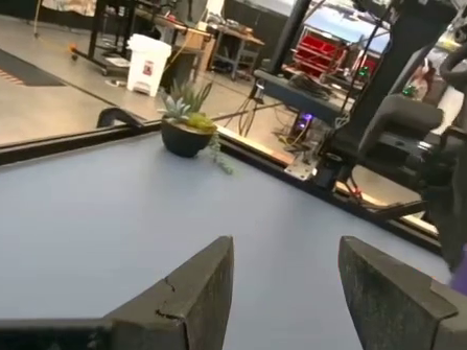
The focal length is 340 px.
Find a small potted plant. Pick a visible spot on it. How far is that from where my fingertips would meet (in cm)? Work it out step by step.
Where the fingertips would meet: at (288, 250), depth ≈ 11.0 cm
Small potted plant: at (189, 134), depth ≈ 61.4 cm
Forward = object depth − fingertip depth = 61.4 − 11.0 = 50.4 cm
Right of the fingertips ≈ -13.2 cm
Down from the fingertips ≈ -12.2 cm
Straight-line distance = √(forward² + right² + down²) = √(50.4² + (-13.2)² + (-12.2)²) = 53.5 cm
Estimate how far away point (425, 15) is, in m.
0.51
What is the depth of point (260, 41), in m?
5.22
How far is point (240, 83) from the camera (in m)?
5.55
